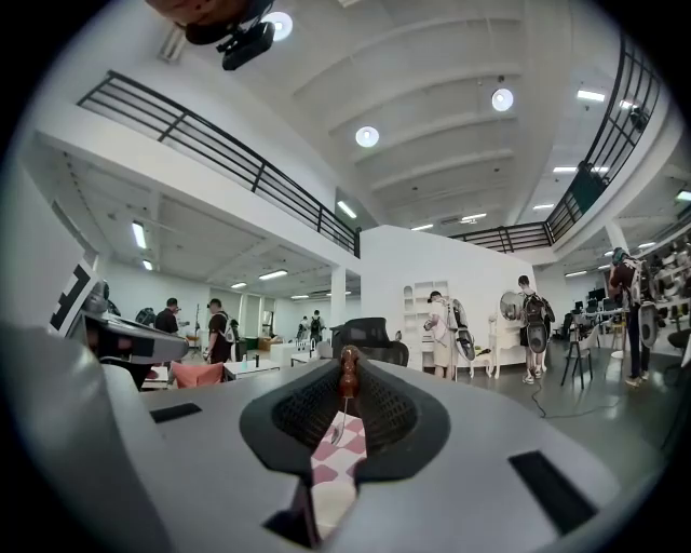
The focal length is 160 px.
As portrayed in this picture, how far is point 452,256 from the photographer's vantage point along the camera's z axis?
3.31 meters

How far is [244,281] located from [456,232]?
9.72 m

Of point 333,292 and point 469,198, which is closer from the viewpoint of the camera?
point 333,292

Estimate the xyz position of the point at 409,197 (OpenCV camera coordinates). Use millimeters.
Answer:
(2512, -3404, 6241)

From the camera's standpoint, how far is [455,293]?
3.12m

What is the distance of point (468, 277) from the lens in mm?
3065

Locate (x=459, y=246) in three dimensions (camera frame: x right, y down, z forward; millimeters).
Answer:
(2490, -714, 3289)

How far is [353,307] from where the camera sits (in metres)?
6.62

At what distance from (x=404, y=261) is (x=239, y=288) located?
259.85 inches

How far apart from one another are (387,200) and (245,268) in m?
6.00

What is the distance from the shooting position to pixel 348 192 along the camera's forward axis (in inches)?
196.24

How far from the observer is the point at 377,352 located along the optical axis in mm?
902

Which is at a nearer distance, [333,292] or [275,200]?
[275,200]

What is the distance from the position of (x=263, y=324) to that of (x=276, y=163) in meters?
6.30

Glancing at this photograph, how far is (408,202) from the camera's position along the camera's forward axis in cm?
652.5

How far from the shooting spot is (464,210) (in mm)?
6403

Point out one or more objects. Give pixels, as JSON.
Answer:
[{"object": "spoon", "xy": [347, 373]}]
